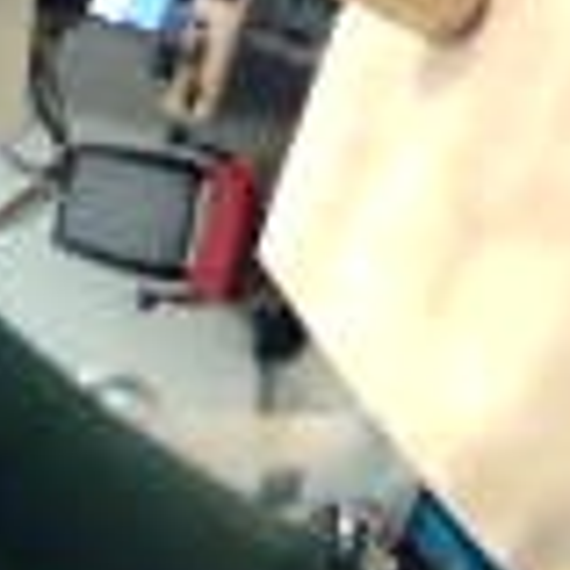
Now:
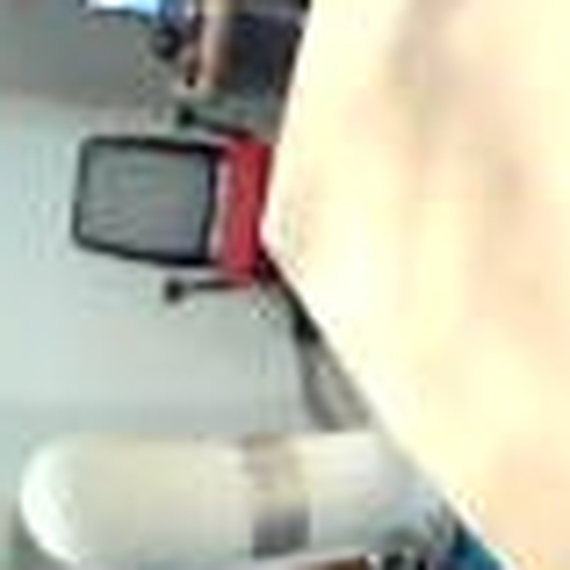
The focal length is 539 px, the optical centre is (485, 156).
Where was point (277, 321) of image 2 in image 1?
[241, 335]
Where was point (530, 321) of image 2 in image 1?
[489, 328]
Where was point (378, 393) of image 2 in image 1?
[363, 386]
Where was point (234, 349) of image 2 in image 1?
[200, 357]
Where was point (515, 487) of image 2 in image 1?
[470, 451]
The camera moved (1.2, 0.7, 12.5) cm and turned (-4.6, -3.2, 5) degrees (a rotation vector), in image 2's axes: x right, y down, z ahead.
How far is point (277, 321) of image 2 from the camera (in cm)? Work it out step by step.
Same point in image 1: (241, 335)
Lens distortion: too large to triangulate
Depth ≈ 221.0 cm
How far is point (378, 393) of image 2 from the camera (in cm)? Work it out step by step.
Same point in image 1: (363, 386)
Lens distortion: too large to triangulate
Depth ≈ 41.3 cm
